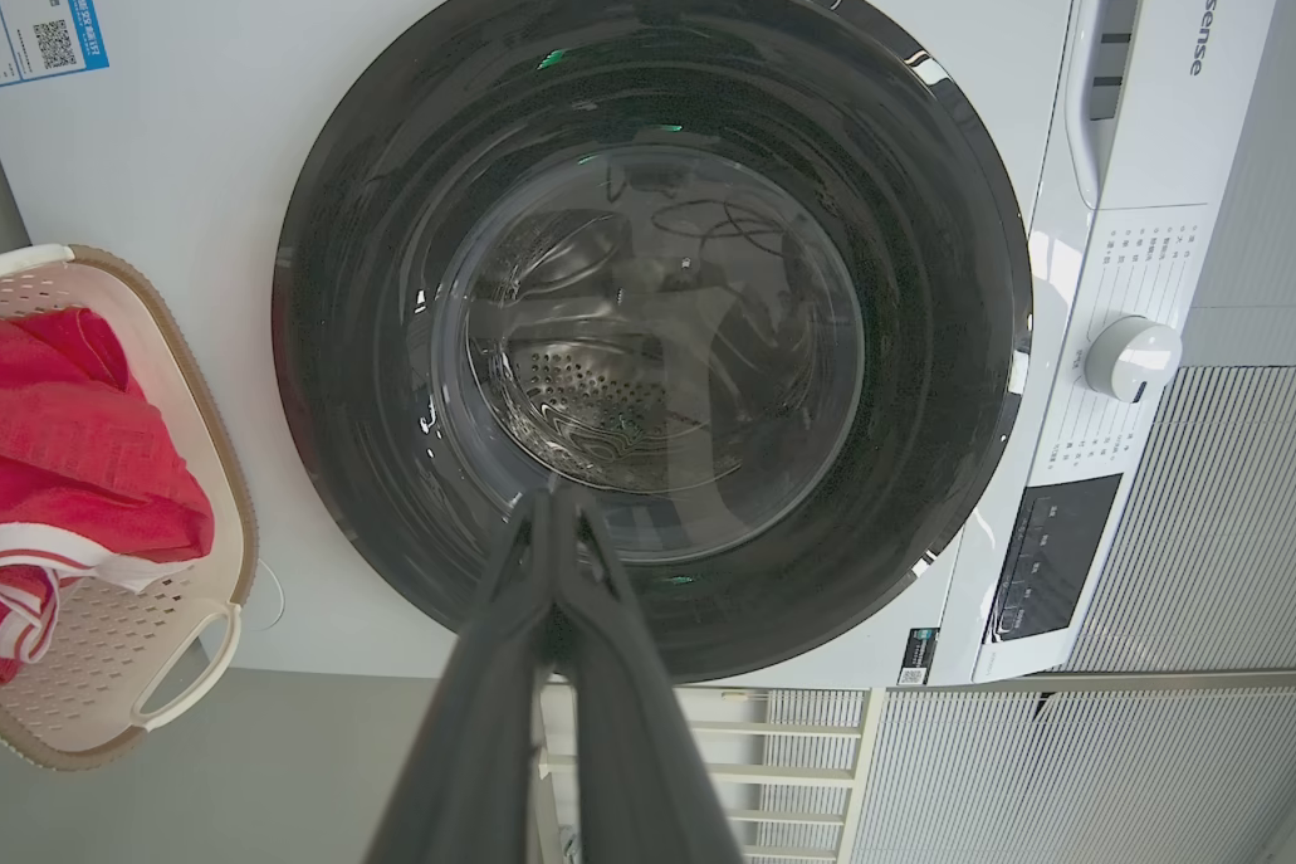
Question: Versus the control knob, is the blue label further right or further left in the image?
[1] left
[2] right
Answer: 1

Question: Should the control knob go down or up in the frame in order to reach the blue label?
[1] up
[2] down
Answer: 1

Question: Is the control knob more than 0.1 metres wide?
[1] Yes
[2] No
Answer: 2

